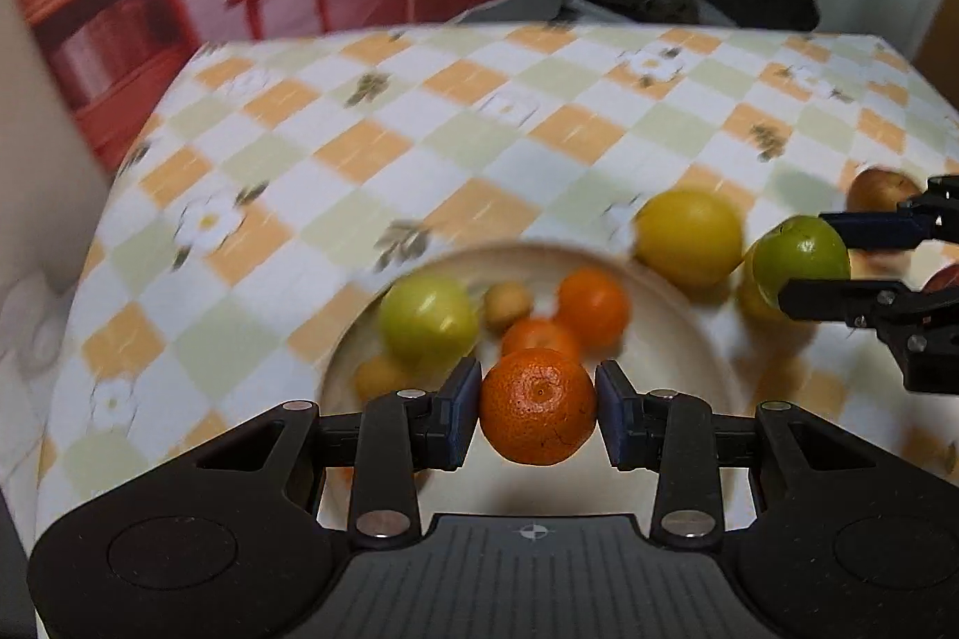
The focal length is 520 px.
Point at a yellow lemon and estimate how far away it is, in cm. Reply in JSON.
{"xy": [689, 238], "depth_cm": 27.1}
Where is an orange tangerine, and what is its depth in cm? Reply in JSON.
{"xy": [539, 405], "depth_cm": 14.1}
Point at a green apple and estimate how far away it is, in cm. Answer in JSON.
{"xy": [428, 319], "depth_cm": 22.8}
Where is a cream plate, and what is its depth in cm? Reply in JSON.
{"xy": [684, 335], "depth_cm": 25.9}
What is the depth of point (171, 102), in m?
0.397
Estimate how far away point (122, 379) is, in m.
0.234
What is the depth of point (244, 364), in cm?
25.2
